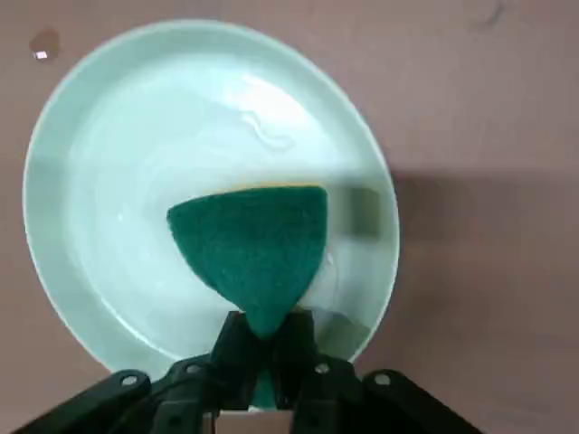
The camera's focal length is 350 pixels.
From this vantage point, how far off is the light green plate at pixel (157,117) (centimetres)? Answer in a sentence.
Looking through the camera, the light green plate at pixel (157,117) is about 16.8 centimetres away.
